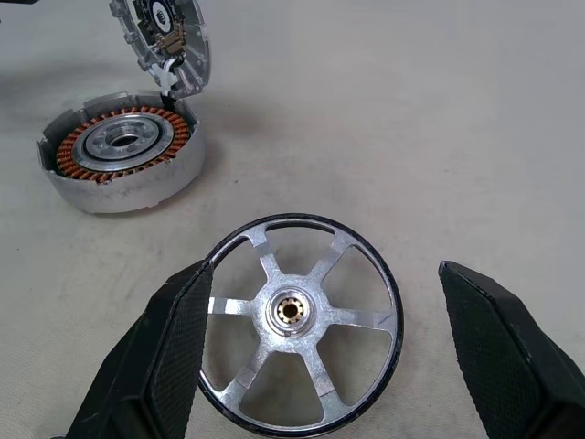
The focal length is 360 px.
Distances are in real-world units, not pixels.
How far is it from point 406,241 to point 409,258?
11 mm

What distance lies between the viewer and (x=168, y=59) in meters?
0.20

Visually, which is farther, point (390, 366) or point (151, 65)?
point (151, 65)

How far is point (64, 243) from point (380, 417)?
16.7cm

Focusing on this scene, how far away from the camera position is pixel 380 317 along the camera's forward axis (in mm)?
132

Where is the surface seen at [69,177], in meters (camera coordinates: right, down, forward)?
(-0.114, -0.022, 0.185)

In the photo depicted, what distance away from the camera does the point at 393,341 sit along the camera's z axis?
127 mm

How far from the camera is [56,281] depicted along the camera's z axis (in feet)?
0.55

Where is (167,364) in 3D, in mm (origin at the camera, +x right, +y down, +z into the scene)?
(-24, 28, 69)

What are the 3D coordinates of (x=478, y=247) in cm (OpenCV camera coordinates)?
(9.0, 1.3, 17.4)

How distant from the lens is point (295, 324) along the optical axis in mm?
129

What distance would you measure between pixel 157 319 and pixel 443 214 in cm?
16.0

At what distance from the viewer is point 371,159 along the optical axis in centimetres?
22.7

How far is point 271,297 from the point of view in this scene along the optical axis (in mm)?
134

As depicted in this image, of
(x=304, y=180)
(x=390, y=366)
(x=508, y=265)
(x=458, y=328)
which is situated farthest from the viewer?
(x=304, y=180)

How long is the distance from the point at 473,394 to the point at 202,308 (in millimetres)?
68

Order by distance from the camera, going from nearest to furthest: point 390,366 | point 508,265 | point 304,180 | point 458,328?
point 458,328, point 390,366, point 508,265, point 304,180

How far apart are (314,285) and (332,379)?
1.33 inches

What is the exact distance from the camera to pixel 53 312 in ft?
0.51

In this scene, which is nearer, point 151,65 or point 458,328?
point 458,328

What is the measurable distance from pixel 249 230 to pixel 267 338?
0.155ft

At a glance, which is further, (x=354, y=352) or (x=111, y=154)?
(x=111, y=154)

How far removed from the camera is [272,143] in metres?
0.24
